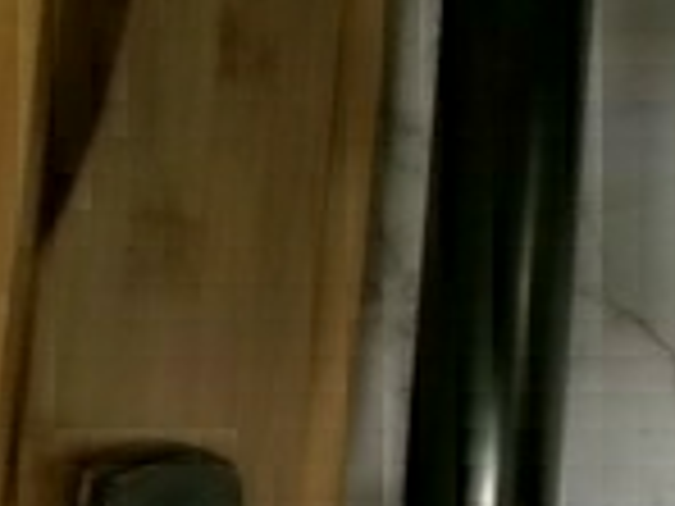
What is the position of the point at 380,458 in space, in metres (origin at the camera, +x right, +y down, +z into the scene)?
(0.009, 0.042, 0.287)

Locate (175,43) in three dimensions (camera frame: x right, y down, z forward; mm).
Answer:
(-24, -31, 207)

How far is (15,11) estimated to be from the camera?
0.169 metres

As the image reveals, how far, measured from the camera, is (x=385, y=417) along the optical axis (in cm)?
28.8

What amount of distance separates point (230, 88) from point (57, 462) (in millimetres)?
71

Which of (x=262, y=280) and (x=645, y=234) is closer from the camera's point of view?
(x=262, y=280)

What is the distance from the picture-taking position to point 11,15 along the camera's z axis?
169 millimetres

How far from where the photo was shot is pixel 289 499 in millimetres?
254

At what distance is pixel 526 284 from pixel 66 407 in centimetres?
6.2

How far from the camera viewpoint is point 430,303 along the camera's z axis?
19.3 cm

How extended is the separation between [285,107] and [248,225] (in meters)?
0.024

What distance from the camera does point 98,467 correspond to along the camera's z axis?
0.623 feet

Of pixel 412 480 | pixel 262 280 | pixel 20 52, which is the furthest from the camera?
pixel 262 280

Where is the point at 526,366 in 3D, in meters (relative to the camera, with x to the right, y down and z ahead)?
(0.025, 0.015, 0.188)

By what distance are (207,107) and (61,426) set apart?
2.30 inches

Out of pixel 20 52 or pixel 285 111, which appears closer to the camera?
pixel 20 52

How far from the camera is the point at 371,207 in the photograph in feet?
0.940

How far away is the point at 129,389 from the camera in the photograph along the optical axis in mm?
200

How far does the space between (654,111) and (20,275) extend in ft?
0.489

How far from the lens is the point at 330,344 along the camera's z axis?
0.268 metres

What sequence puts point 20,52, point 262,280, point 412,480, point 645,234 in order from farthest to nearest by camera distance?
point 645,234, point 262,280, point 412,480, point 20,52

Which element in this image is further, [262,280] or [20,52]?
[262,280]

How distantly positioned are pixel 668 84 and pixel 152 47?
0.386 ft
